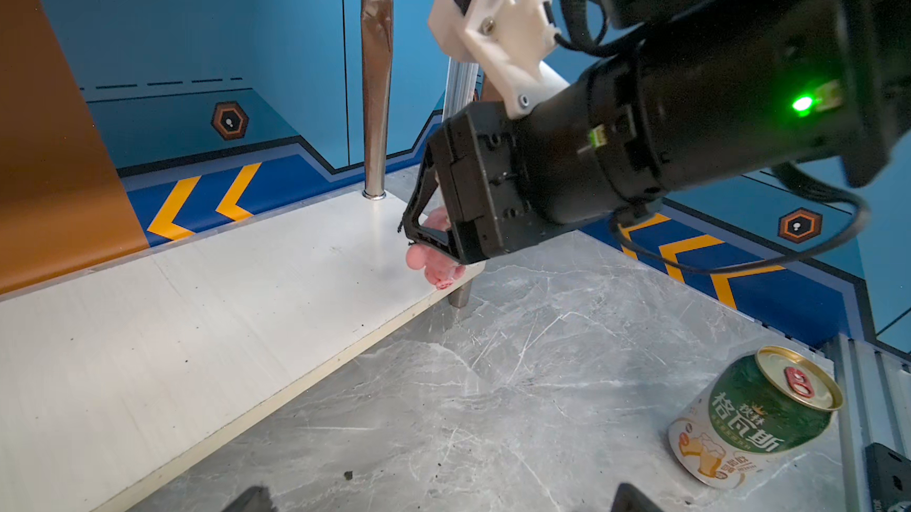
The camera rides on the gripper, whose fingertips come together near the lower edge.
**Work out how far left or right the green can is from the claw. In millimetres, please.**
right 235

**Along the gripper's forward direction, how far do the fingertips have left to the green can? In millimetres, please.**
128

